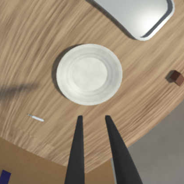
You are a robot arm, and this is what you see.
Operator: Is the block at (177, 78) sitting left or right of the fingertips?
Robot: right
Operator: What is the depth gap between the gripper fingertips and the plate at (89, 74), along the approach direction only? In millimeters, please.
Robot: 149 millimeters
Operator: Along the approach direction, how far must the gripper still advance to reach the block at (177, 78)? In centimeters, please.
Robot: 13.1 centimeters
